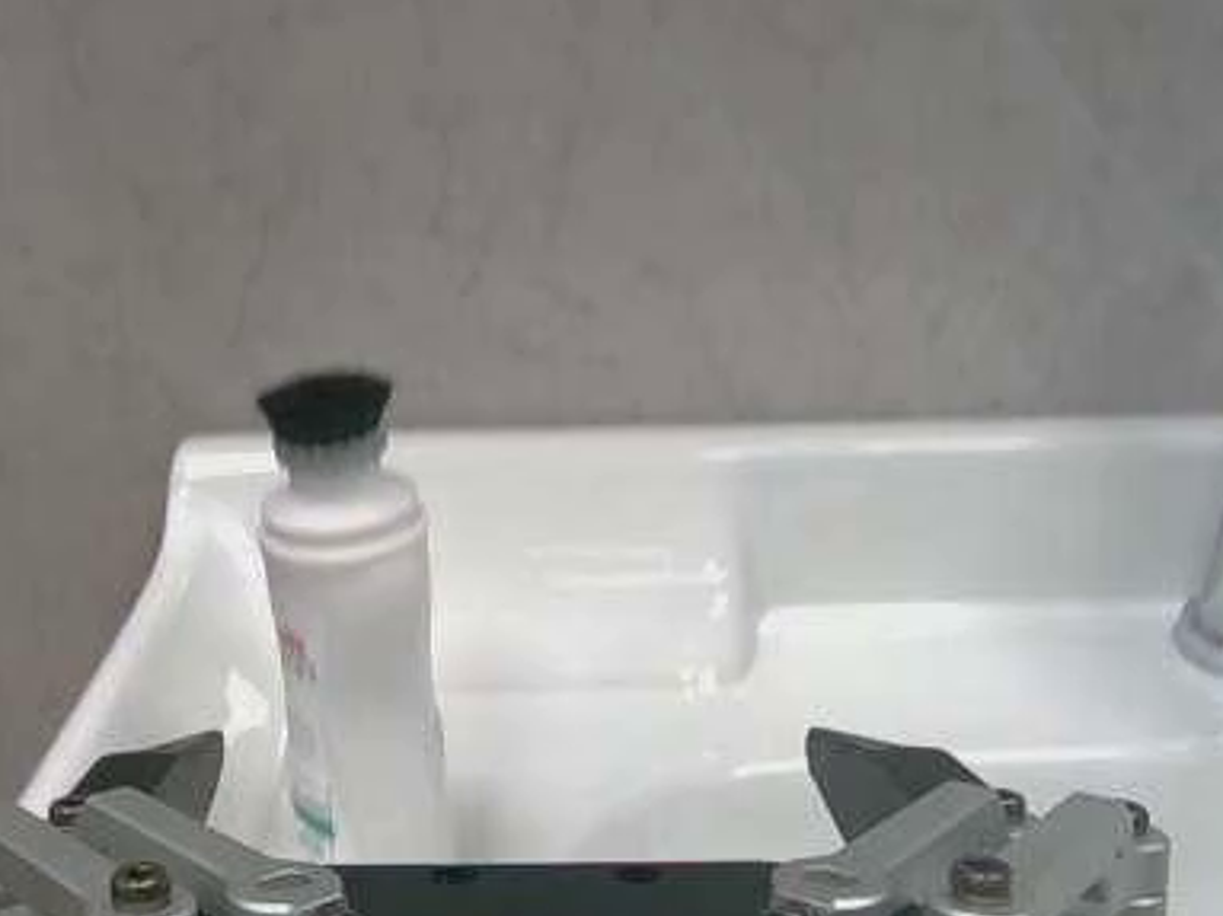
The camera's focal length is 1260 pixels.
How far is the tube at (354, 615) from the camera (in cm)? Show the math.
Physical size ≈ 3.6 cm
Edges: (276, 622), (432, 610)
Apparent size = √((432 - 276)² + (622 - 610)²) = 156 px
Distance from the camera = focal length · physical size / apparent size = 1260 · 3.6 / 156 = 29.1 cm
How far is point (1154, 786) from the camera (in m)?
0.391
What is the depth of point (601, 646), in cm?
43.3
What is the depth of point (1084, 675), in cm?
42.9
